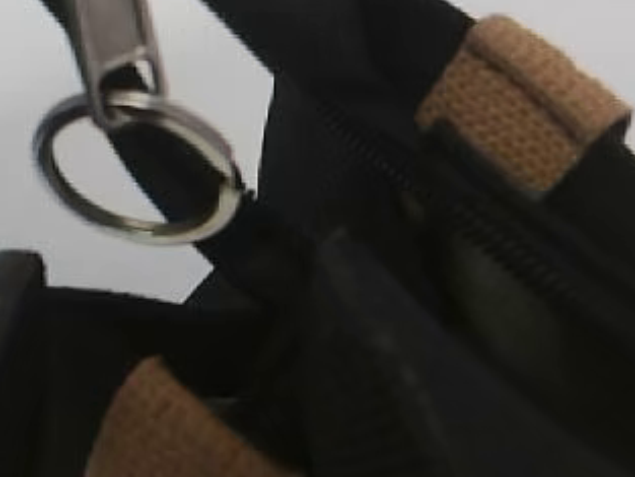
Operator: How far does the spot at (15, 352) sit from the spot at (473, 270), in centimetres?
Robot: 6.3 cm
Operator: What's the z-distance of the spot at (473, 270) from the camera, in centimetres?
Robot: 13.6 cm
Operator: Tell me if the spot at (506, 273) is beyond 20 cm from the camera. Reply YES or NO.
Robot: NO
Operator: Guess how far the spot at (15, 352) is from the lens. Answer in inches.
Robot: 3.9 in
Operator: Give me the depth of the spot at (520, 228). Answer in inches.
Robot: 5.1 in
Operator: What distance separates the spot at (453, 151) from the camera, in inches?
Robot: 5.2 in
